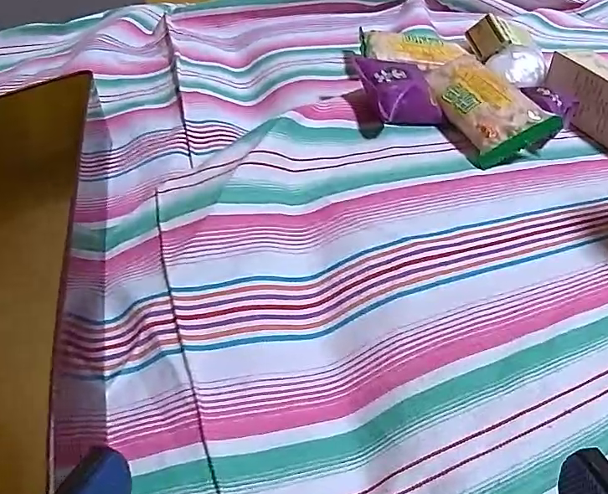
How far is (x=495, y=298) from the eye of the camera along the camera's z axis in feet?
0.731

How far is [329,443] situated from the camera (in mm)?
178

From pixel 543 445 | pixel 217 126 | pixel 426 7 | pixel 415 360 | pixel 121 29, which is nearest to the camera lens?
pixel 543 445

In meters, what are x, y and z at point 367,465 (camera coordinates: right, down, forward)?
(0.022, 0.078, 0.172)

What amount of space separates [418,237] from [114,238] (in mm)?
154

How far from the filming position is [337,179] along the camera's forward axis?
0.283 m

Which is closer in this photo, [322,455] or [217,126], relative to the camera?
[322,455]

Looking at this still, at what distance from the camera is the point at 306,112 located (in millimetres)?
308

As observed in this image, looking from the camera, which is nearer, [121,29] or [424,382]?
[424,382]

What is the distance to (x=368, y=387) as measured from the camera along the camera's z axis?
195mm

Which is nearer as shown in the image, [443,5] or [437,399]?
[437,399]

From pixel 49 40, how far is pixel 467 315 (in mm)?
481

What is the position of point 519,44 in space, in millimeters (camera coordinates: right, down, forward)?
(168, -166, 364)

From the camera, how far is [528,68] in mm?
347

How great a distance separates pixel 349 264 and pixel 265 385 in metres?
0.074

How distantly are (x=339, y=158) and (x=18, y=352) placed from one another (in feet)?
0.663

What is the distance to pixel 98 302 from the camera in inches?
8.31

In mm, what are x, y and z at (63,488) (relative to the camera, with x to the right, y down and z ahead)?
(-48, 45, 83)

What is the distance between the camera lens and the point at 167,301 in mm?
214

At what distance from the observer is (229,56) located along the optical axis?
43.0cm

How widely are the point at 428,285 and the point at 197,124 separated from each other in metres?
0.183

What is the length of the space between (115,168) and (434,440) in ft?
0.789

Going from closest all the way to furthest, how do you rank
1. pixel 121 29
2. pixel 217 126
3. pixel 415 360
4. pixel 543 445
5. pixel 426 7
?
pixel 543 445 → pixel 415 360 → pixel 217 126 → pixel 121 29 → pixel 426 7
